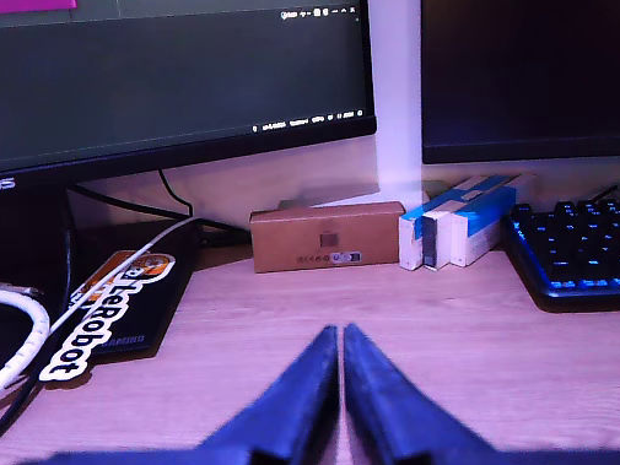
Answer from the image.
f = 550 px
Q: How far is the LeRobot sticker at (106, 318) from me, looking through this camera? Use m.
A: It's roughly 0.418 m from the lens.
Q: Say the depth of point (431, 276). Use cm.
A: It's 45.1 cm away.
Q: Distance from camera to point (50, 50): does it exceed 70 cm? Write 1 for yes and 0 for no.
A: 0
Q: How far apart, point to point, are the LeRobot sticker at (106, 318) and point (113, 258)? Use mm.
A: Around 101 mm.
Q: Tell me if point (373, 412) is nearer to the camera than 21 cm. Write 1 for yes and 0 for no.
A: 1
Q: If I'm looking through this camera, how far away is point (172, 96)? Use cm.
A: Roughly 40.5 cm.
